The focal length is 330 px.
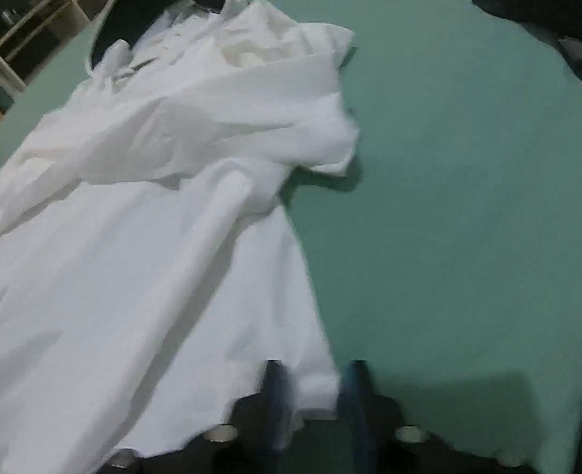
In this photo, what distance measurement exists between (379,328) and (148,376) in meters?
0.097

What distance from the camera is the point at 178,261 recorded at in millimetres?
131

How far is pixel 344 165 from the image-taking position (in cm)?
14.3

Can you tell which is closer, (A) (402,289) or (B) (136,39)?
(A) (402,289)

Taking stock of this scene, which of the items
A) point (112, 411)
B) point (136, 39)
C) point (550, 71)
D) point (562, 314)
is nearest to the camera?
point (562, 314)

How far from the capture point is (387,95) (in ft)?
0.547

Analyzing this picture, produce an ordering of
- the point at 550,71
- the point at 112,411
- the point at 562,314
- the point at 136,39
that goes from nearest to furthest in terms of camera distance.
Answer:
1. the point at 562,314
2. the point at 112,411
3. the point at 550,71
4. the point at 136,39

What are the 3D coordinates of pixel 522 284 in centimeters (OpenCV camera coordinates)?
(8.4, 1.4, 9.8)

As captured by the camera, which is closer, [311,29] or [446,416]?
[446,416]

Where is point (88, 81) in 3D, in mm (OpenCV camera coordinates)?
(-241, -195, 308)

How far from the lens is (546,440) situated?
0.229 feet

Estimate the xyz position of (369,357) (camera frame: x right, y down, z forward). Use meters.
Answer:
(0.027, 0.041, 0.107)

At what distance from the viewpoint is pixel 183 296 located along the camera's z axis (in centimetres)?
12.7

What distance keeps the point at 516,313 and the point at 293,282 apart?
8.6cm

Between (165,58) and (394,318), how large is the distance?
0.277 meters

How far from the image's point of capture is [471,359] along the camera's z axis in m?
0.093

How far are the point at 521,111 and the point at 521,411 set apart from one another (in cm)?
14.5

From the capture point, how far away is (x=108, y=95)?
0.259 m

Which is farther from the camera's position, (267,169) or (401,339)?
(267,169)

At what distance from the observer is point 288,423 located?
0.312 feet

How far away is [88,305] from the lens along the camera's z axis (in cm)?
14.8

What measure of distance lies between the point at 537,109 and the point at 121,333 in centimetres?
23.6

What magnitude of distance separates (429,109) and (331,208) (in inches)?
3.04
